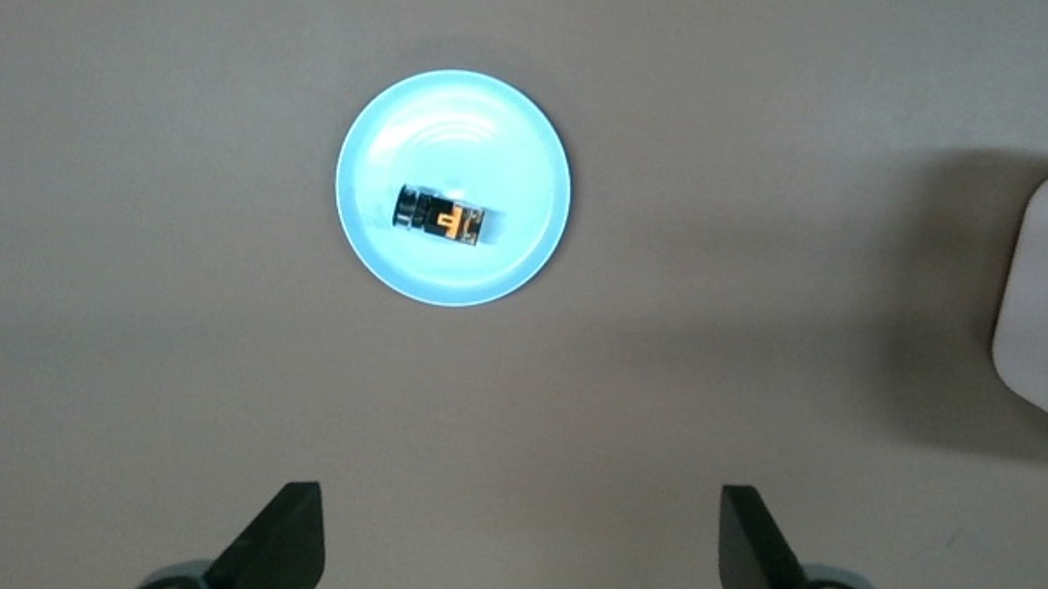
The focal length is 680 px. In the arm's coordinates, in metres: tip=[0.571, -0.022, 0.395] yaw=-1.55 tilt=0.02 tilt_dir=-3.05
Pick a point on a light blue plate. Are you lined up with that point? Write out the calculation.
Light blue plate: at (459, 136)
Where the gripper would land: (551, 288)
Error right in the picture ≈ -0.070 m
Error up in the picture ≈ 0.124 m
Picture right, in the arm's axes = (cos(yaw), sin(yaw)) = (cos(-1.55), sin(-1.55)) = (0.021, -1.000)
Picture up, in the arm's axes = (-sin(yaw), cos(yaw)) = (1.000, 0.021)
Move = error right * picture right + error up * picture up = -0.070 * (0.021, -1.000) + 0.124 * (1.000, 0.021) = (0.123, 0.073) m
Goal = tip + move = (0.571, -0.022) + (0.123, 0.073) = (0.694, 0.051) m
Length of the move = sqrt(0.123^2 + 0.073^2) = 0.143 m
Lined up (within 0.02 m)? 0.143 >= 0.02, so no
